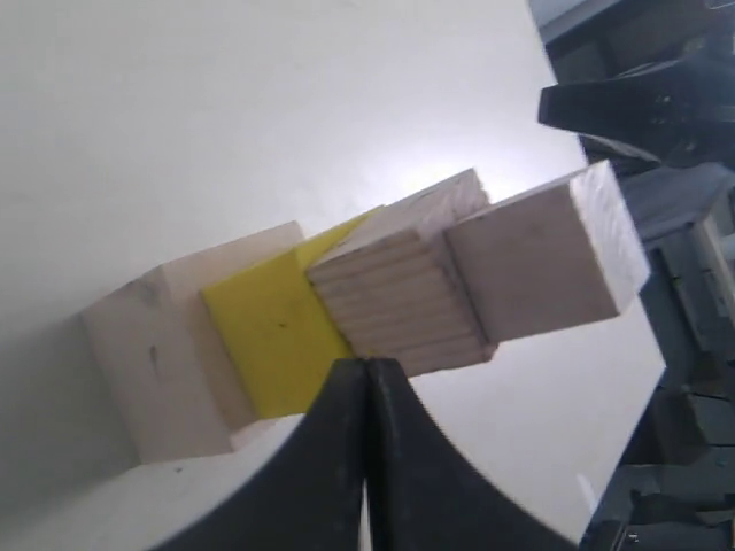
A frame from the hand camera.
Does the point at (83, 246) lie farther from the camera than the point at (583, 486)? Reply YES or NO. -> NO.
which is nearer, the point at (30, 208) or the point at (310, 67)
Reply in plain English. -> Checking the point at (30, 208) against the point at (310, 67), the one with less depth is the point at (30, 208).
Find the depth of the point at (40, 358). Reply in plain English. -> The camera depth at the point at (40, 358) is 0.26 meters.
